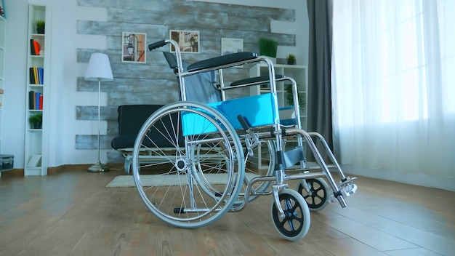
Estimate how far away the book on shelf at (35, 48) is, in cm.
329.9
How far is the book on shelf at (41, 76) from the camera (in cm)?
330.3
